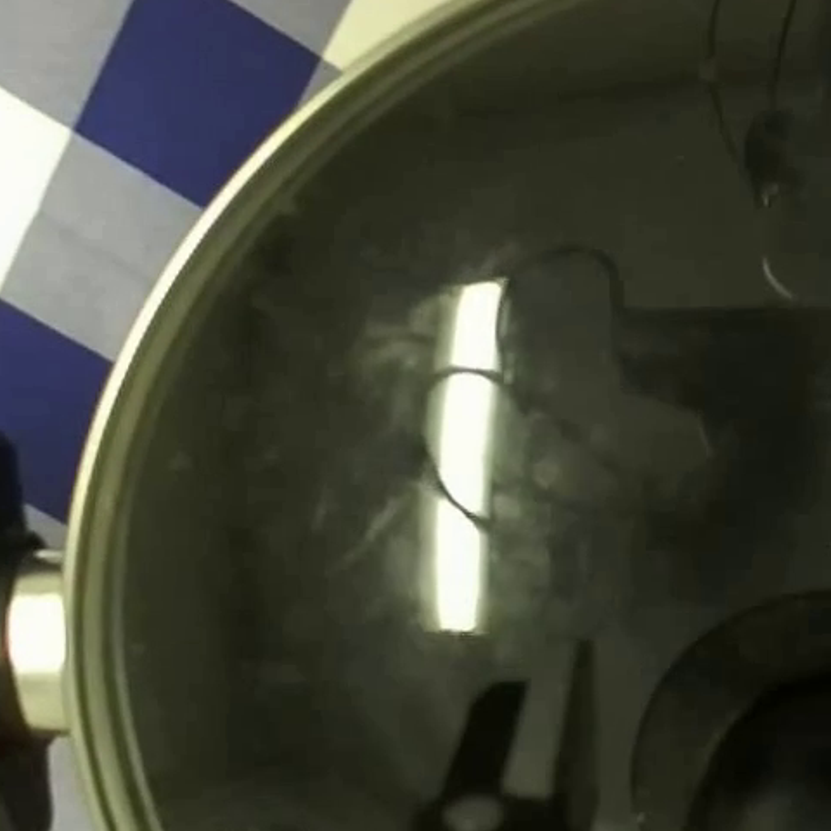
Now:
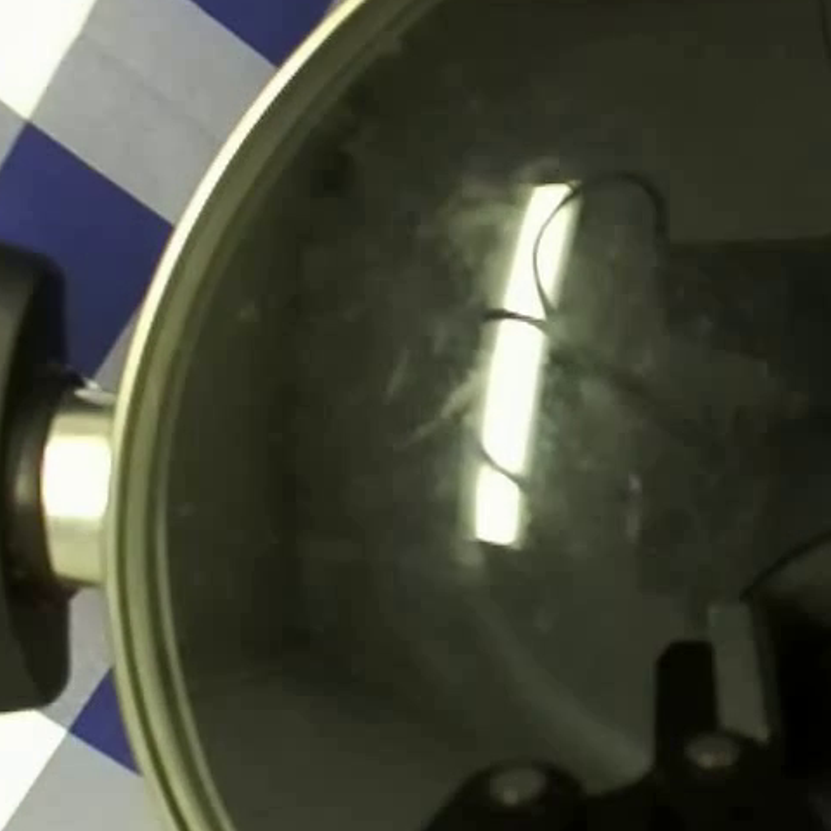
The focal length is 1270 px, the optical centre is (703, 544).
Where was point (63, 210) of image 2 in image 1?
[34, 376]
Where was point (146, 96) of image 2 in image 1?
[105, 264]
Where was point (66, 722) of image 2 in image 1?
out of view
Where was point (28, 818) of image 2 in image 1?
out of view
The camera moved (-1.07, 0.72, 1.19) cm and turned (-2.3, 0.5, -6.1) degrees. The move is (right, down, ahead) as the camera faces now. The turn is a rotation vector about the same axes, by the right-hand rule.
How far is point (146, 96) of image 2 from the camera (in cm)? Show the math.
Same point in image 1: (105, 264)
Lens distortion: small
With the camera's turn undone = (105, 264) rotated by (2.3, -0.5, 6.1) degrees = (121, 145)
Disparity in y = 145 - 96 = 49 px
Pixels from centre = 145 - 544 = -399 px
Depth = (focal length × move down - pixels from centre × move ahead) / disparity = (1270 × 0.72 - (-399) × 1.19) / 49 = (914.4 - (-474.81)) / 49 = 1389.21 / 49 = 28.4 cm
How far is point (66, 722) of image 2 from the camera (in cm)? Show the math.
Same point in image 1: out of view, so can't triangulate
Estimated depth ≈ 33.3 cm
